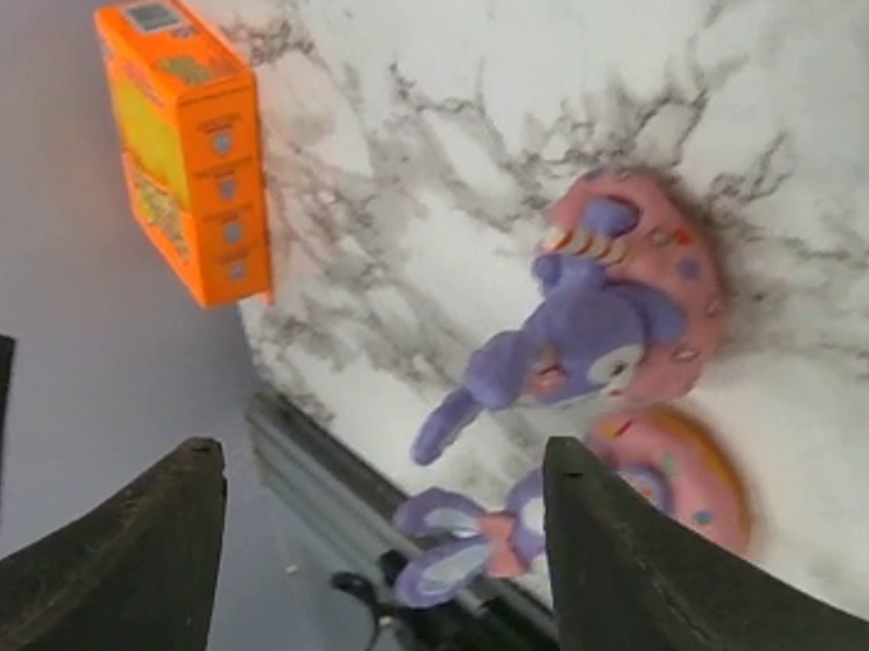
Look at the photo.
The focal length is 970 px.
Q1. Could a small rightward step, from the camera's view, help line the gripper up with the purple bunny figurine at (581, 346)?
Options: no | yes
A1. yes

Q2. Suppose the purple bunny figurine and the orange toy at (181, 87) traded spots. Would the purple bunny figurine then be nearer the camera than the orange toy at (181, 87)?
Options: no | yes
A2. no

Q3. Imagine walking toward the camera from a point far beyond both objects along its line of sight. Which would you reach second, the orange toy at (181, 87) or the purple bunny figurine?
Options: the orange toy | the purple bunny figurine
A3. the purple bunny figurine

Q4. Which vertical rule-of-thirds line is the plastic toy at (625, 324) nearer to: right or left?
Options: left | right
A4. right

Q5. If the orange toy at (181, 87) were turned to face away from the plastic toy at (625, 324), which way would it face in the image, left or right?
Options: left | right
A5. left

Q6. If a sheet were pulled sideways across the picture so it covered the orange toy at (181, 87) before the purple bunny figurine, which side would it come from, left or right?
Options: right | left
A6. left

